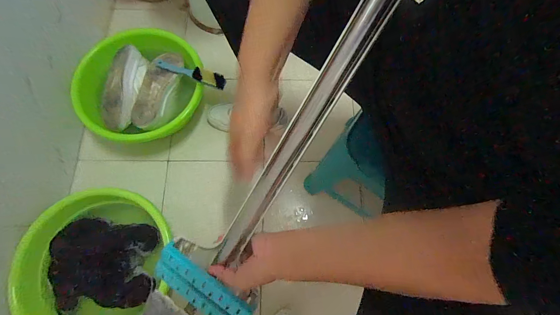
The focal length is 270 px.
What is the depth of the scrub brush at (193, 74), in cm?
74.7
